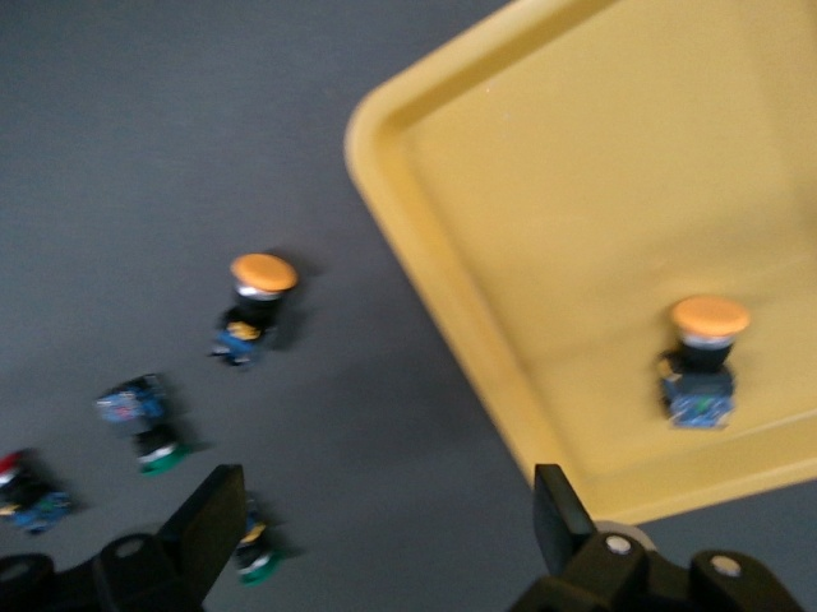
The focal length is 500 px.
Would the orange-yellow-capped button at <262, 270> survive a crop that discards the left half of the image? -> no
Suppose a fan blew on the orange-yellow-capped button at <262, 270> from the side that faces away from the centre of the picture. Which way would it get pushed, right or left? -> right
